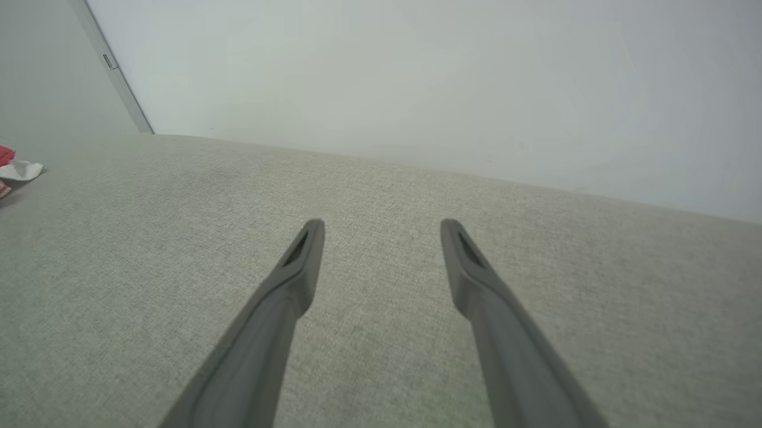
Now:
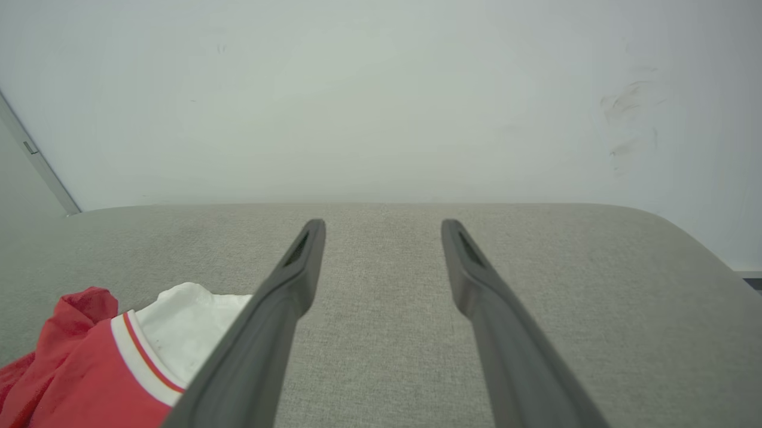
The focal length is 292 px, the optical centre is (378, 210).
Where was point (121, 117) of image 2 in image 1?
[188, 26]
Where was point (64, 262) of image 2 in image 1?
[73, 187]
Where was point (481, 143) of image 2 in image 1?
[693, 109]
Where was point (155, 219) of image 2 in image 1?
[193, 152]
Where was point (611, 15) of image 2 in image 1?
out of view
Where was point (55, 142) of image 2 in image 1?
[130, 54]
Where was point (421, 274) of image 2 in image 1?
[635, 376]
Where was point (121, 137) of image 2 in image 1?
[189, 52]
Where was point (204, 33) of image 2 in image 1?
out of view
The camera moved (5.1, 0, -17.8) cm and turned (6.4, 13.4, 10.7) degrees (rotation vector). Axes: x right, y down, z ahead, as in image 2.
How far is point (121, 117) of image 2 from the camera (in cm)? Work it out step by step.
Match in image 1: (188, 26)
Lens distortion: too large to triangulate
Depth by eye ≈ 66.3 cm
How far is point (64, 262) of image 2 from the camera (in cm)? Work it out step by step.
Match in image 1: (73, 187)
Lens distortion: too large to triangulate
Depth by eye ≈ 40.5 cm
